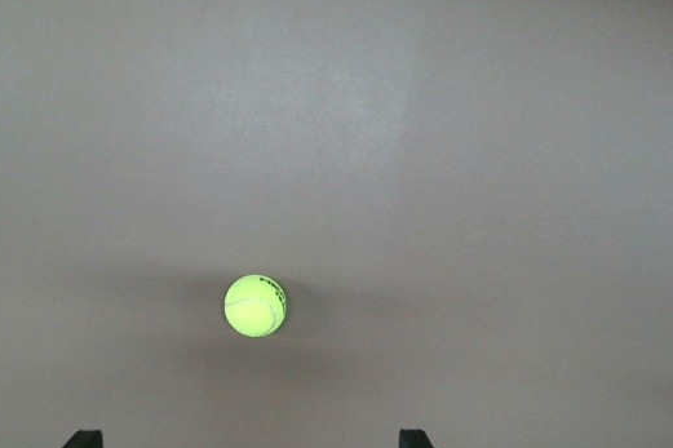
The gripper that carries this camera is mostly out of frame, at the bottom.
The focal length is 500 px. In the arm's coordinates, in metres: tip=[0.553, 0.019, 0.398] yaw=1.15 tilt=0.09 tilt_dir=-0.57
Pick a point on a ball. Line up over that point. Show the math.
Ball: at (256, 297)
Spot straight below the gripper: (279, 245)
Gap right in the image ≈ -0.022 m
Gap up in the image ≈ -0.041 m
Image right, in the arm's axes = (cos(yaw), sin(yaw)) = (cos(1.15), sin(1.15)) = (0.408, 0.913)
Image up, in the arm's axes = (-sin(yaw), cos(yaw)) = (-0.913, 0.408)
Move = gap right * image right + gap up * image up = -0.022 * (0.408, 0.913) + (-0.041) * (-0.913, 0.408) = (0.028, -0.037) m
Goal = tip + move = (0.553, 0.019) + (0.028, -0.037) = (0.581, -0.018) m
Length of the move = sqrt(0.028^2 + (-0.037)^2) = 0.046 m
Lined up already (within 0.02 m)? 0.046 >= 0.02, so no
